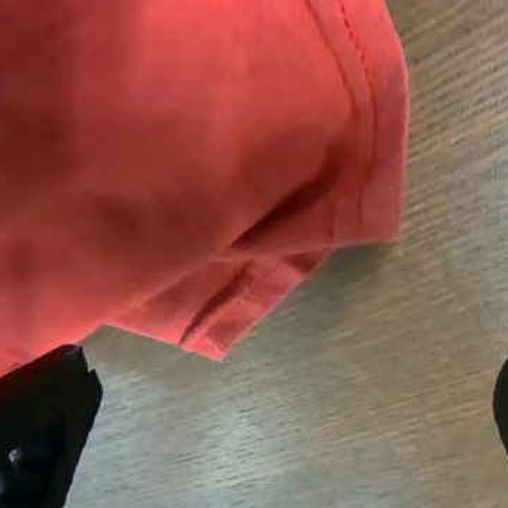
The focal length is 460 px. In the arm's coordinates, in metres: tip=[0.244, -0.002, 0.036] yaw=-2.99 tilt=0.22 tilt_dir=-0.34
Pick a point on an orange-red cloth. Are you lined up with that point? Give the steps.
Orange-red cloth: pixel (124, 155)
Spot straight below the gripper: (328, 312)
Gap right in the image: about -0.056 m
Gap up in the image: about 0.048 m
Image right, in the arm's axes = (cos(yaw), sin(yaw)) = (cos(-2.99), sin(-2.99)) = (-0.989, -0.151)
Image up, in the arm's axes = (-sin(yaw), cos(yaw)) = (0.151, -0.989)
Move = gap right * image right + gap up * image up = -0.056 * (-0.989, -0.151) + 0.048 * (0.151, -0.989) = (0.063, -0.039) m
Target = tip + move = (0.244, -0.002) + (0.063, -0.039) = (0.307, -0.041) m
Distance to move = sqrt(0.063^2 + (-0.039)^2) = 0.074 m
Lined up (within 0.02 m)? 0.074 >= 0.02, so no
